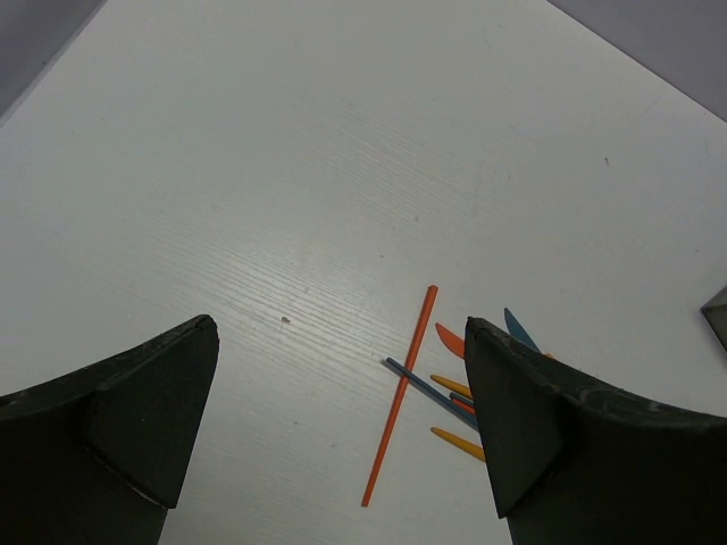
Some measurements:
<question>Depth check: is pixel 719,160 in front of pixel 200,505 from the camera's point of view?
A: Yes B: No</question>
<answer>B</answer>
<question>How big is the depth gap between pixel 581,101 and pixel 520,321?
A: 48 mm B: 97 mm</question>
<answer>B</answer>
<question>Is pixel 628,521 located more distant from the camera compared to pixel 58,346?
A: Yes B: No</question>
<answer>B</answer>
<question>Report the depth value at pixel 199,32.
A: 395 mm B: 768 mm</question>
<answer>A</answer>
